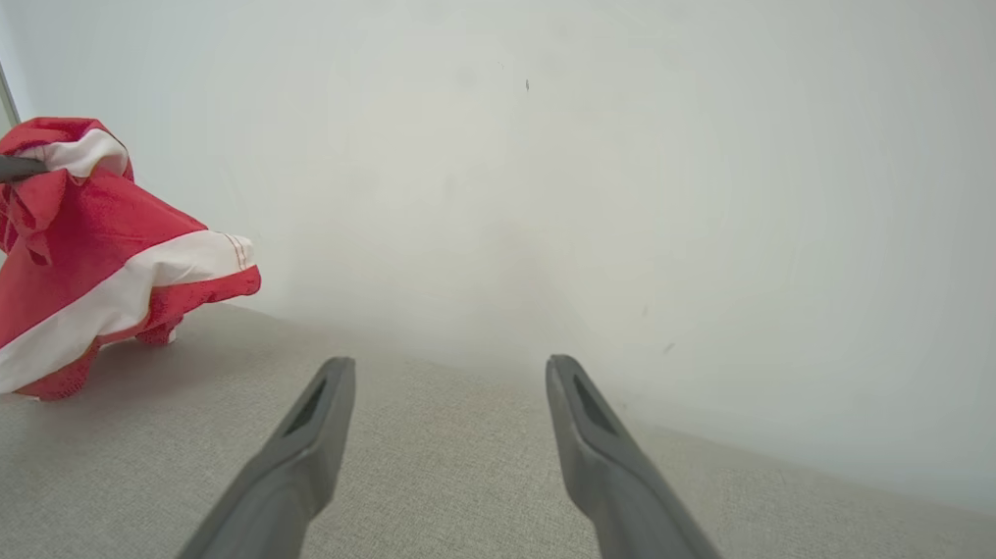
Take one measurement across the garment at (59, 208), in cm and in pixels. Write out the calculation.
Actual span: about 15.3 cm
Edges: (16, 128), (127, 337)
Span in pixels = sqrt((127 - 16)^2 + (337 - 128)^2) = 237 px
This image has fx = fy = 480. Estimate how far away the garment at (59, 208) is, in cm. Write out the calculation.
Distance from the camera = focal length * actual span / span in pixels = 480 * 15.3 / 237 = 31.0 cm
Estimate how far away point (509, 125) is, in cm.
46.8
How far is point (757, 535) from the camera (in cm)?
28.8
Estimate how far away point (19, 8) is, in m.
0.729
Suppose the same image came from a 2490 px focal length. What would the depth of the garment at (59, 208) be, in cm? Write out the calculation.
Distance from the camera = focal length * actual span / span in pixels = 2490 * 15.3 / 237 = 160.7 cm
